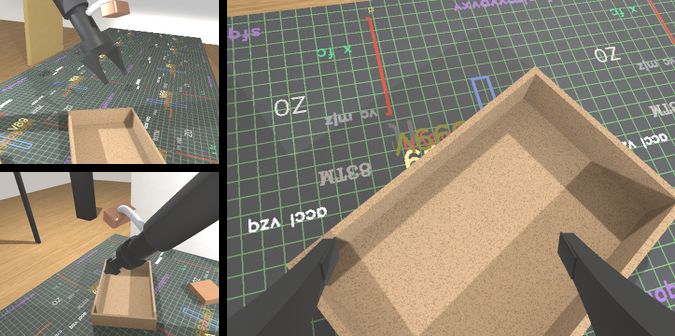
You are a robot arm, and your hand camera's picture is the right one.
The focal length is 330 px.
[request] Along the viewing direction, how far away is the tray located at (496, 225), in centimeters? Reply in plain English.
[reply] The z-distance from the camera to the tray located at (496, 225) is 26.8 centimeters.
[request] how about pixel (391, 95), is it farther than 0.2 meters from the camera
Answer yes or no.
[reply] Yes.
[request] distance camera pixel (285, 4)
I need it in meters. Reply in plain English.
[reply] The range from the camera to pixel (285, 4) is 1.113 meters.
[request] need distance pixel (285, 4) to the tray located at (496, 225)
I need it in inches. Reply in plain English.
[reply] Pixel (285, 4) and the tray located at (496, 225) sit about 47.2 inches from each other.
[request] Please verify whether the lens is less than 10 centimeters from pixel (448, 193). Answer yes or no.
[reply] No.
